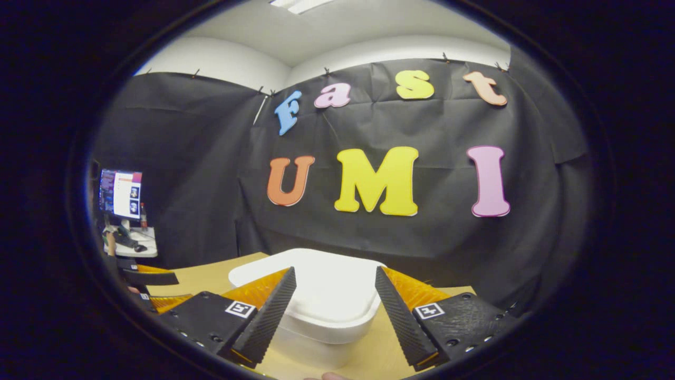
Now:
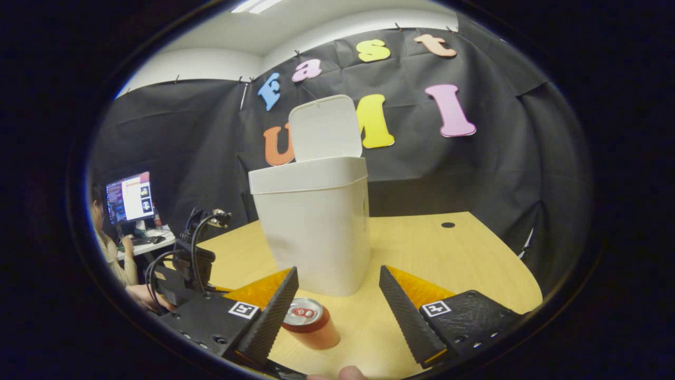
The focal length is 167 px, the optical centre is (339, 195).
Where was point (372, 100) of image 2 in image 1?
[402, 153]
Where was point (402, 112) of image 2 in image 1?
[434, 176]
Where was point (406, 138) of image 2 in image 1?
[431, 210]
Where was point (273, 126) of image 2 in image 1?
[282, 157]
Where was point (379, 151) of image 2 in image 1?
[397, 220]
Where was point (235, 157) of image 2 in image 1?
[236, 179]
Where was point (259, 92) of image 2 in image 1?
[276, 110]
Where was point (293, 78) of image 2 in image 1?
[316, 102]
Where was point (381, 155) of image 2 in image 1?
[397, 225]
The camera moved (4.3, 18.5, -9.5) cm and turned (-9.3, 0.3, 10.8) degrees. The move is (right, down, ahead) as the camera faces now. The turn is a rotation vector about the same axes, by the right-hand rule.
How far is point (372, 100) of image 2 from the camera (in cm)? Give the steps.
In image 1: (402, 153)
Lens distortion: too large to triangulate
Depth ≈ 65.9 cm
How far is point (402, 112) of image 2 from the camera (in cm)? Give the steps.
In image 1: (434, 176)
Lens distortion: too large to triangulate
Depth ≈ 60.9 cm
